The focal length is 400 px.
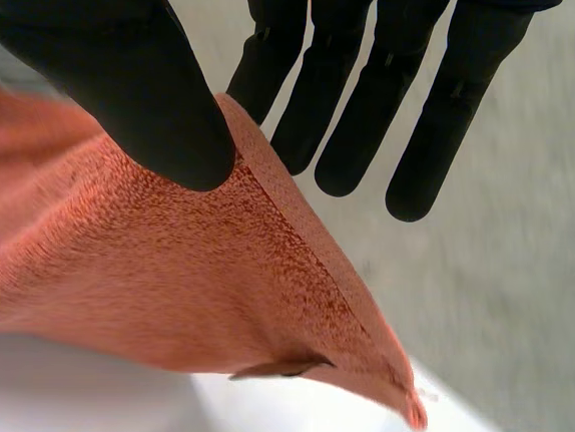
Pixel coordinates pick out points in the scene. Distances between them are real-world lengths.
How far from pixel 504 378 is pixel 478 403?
2.24 inches

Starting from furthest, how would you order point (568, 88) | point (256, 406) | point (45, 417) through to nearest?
1. point (568, 88)
2. point (256, 406)
3. point (45, 417)

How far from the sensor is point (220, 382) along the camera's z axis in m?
0.38

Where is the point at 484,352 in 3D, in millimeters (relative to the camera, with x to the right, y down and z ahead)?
(297, 206, 598)

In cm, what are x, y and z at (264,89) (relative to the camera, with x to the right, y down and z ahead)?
(-0.8, -4.3, 13.4)

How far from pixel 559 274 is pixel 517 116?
23.0cm

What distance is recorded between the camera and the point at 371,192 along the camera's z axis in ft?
2.14

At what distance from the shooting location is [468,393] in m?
0.61

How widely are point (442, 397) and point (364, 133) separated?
580mm

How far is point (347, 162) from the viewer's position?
0.13m

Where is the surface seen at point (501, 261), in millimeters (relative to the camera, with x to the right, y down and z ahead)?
(315, 66, 581)

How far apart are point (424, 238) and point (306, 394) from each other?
0.32 meters

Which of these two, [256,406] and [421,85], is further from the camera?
[421,85]

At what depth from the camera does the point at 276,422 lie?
376mm

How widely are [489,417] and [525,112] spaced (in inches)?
17.95

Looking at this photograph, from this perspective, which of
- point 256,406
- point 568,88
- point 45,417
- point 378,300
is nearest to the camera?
point 45,417

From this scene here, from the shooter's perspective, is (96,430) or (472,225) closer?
(96,430)

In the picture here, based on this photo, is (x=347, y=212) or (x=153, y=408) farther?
(x=347, y=212)

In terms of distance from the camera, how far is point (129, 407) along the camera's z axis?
1.073 ft

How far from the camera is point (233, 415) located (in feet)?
1.19

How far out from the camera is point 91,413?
31.1 cm

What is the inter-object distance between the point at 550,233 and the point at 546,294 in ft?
0.29

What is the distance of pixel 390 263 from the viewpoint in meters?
0.65
